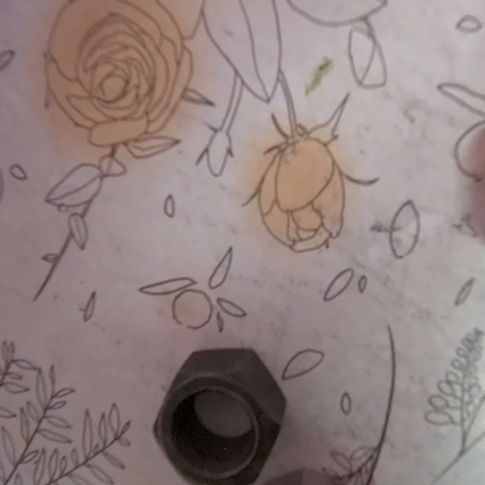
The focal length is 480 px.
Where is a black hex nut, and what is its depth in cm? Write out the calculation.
Position in the image: (216, 429)
Edges: (167, 393), (275, 439)
Size in pixels = sqrt((275 - 167)^2 + (439 - 393)^2) = 117 px
Real size: about 2.0 cm
Distance = focal length * real size / size in pixels = 480 * 2.0 / 117 = 8.2 cm
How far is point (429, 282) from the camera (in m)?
0.085
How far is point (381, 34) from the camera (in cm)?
7.9
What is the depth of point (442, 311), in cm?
8.5
